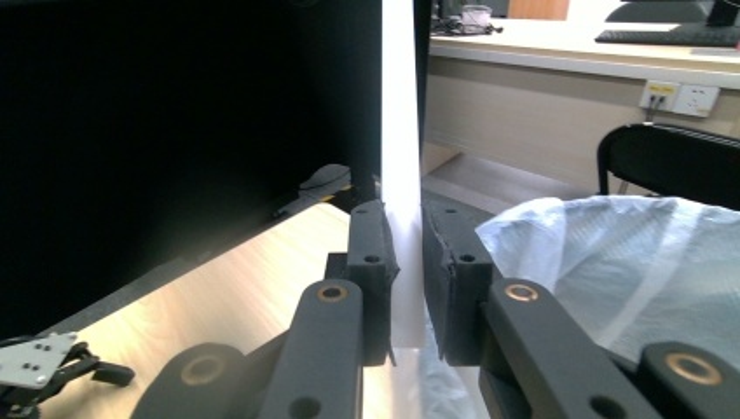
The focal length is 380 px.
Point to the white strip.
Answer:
(398, 131)

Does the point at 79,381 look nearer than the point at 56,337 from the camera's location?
No

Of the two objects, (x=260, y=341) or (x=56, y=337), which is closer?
(x=56, y=337)

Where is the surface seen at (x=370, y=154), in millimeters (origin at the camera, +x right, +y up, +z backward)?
(7, 264, -1839)

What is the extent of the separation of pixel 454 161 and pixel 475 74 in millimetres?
733

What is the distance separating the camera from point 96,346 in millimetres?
511

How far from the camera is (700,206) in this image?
21.6cm

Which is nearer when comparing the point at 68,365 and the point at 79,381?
the point at 68,365

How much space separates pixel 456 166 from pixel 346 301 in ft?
7.42

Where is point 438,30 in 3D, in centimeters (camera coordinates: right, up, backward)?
(33.4, 85.6, -181.3)

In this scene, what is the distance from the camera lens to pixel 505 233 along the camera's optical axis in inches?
8.50

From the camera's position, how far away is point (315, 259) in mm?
625

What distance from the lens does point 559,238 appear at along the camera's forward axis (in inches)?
8.80

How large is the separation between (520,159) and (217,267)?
142.1 centimetres

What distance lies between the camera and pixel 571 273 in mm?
244

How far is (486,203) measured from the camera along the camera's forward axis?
1915 mm

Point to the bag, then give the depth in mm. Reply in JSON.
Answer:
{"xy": [630, 262], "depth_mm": 233}

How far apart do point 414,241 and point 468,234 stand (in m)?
0.03

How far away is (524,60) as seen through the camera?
1.44 meters
